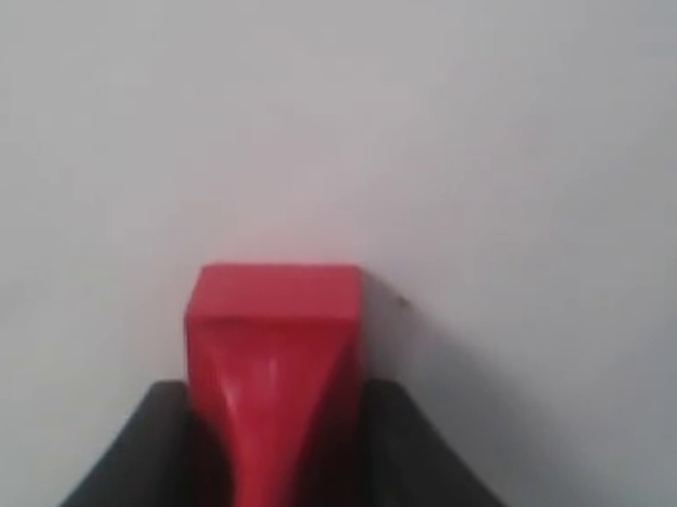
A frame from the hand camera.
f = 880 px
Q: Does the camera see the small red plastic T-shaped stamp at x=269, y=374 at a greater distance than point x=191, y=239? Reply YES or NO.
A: NO
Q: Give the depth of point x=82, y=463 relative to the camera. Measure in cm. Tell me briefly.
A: 13.0 centimeters.
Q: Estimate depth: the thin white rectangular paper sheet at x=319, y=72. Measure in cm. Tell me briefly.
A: About 11.0 centimeters from the camera.
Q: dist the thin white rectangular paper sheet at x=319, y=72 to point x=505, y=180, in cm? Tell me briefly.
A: About 2.7 centimeters.
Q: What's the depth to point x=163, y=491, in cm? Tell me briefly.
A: About 10.0 centimeters from the camera.
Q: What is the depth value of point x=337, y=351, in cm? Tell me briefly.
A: Point x=337, y=351 sits about 9.8 centimeters away.
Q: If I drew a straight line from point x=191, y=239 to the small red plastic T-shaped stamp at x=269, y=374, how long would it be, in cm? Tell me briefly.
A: Around 3.0 centimeters, point to point.
